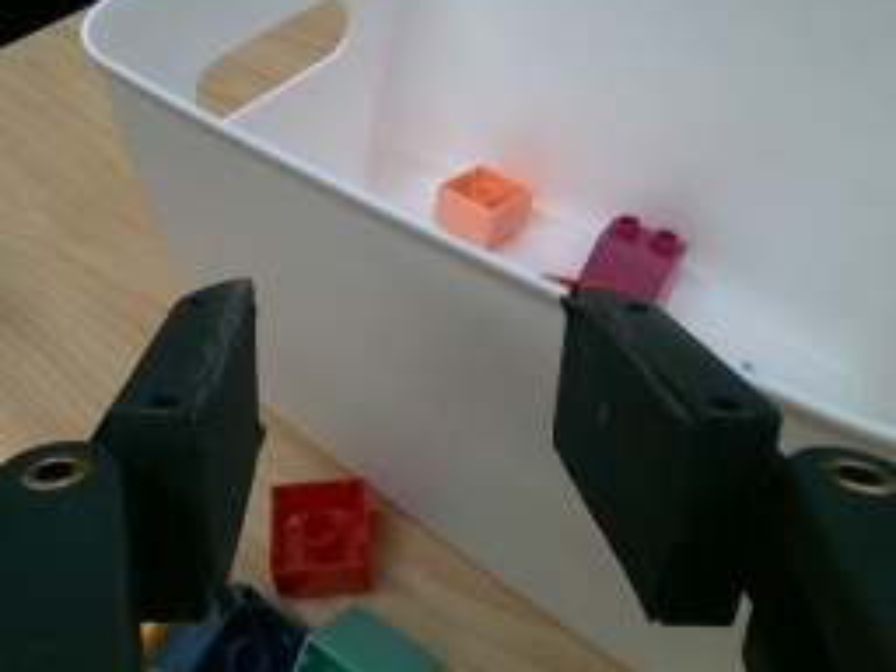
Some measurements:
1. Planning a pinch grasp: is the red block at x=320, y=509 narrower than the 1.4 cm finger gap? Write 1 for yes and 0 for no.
0
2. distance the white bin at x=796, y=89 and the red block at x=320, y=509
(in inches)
The 3D distance between the white bin at x=796, y=89 and the red block at x=320, y=509 comes to 8.5 in.
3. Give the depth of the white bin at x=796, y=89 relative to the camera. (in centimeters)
The range from the camera to the white bin at x=796, y=89 is 25.7 cm.
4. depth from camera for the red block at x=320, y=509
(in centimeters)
The red block at x=320, y=509 is at a depth of 25.7 cm.
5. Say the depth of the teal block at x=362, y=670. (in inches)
Measured from the camera, the teal block at x=362, y=670 is 8.0 in away.
